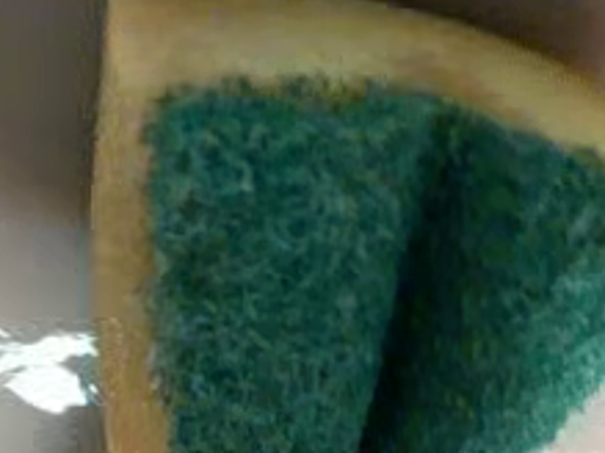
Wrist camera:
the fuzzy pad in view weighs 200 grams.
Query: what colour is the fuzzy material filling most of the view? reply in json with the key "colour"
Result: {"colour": "green"}
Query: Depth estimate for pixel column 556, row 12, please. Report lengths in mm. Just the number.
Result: 93
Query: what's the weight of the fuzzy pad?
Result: 200 grams
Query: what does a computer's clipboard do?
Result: it temporarily holds stuff you've copied or cut so you can paste it somewhere else.
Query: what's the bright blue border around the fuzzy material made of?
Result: the border isn't bright blue, it's a yellowish tan, and i can't be sure what it's made of.
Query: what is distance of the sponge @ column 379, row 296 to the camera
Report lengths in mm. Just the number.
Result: 95
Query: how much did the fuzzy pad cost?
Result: can't tell from the photo
